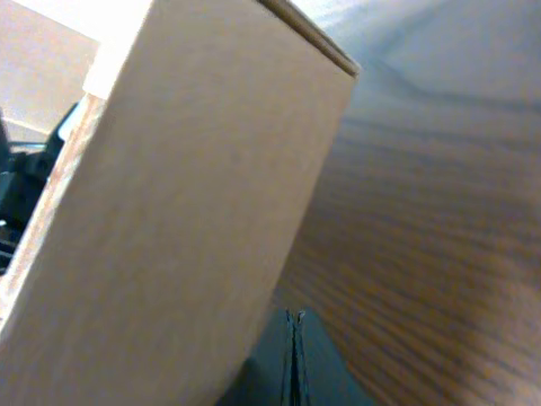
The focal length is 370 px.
| measured depth of point [23, 170] | 24 cm. |
| viewer distance to point [538, 347] | 10 cm. |
| est. distance point [538, 347] to point [470, 280] | 3 cm. |
| viewer distance to point [470, 280] | 13 cm. |
| point [482, 314] range from camera | 12 cm. |
| distance camera to point [320, 258] | 20 cm. |
| point [448, 64] distance from viewpoint | 16 cm. |
| point [444, 156] distance to camera | 15 cm. |
